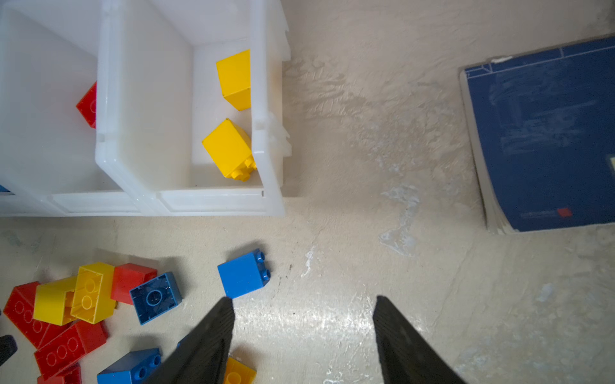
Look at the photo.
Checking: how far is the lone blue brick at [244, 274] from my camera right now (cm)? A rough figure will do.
about 20cm
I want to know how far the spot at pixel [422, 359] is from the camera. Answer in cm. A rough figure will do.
about 6cm
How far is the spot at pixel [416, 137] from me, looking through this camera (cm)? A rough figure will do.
about 19cm
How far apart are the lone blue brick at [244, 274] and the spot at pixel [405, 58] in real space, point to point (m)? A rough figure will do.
about 0.24m
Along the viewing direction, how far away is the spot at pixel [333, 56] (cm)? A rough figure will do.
about 21cm
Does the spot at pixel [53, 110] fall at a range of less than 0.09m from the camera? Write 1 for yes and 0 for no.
0
